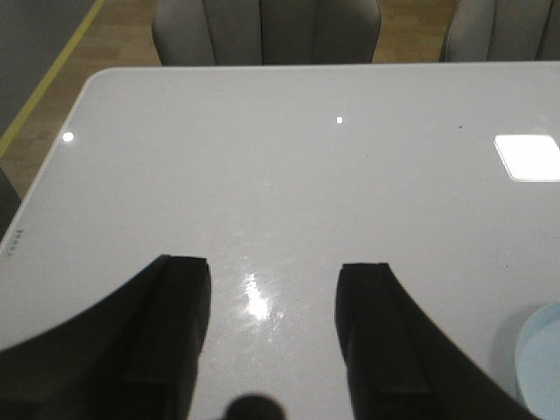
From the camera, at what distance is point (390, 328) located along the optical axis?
0.087 m

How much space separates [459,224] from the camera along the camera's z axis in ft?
1.763

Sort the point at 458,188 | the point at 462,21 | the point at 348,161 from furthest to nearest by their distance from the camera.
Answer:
the point at 462,21 → the point at 348,161 → the point at 458,188

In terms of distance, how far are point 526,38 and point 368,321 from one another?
1.042 m

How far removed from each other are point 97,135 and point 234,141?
0.708ft

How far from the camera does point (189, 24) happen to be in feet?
3.041

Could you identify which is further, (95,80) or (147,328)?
(95,80)

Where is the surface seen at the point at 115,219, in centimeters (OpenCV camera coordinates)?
(-21.4, 3.7, 55.6)

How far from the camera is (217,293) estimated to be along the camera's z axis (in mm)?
478

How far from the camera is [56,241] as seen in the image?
0.532 metres

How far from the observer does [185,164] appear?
0.626 metres

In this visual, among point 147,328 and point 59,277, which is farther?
point 59,277

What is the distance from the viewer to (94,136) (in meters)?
0.670

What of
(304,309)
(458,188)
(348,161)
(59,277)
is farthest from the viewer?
(348,161)

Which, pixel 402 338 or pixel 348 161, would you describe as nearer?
pixel 402 338

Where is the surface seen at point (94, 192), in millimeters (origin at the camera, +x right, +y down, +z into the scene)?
(-254, 3, 588)

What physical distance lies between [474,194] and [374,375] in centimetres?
55.2

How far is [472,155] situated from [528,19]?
483 mm

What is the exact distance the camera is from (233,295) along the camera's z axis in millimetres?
476

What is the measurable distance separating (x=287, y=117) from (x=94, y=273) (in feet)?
1.209

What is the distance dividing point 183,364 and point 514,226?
1.790 feet

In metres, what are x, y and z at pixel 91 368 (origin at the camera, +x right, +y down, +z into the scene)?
(-0.030, 0.028, 0.067)

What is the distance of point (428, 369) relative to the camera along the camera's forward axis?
0.248 feet
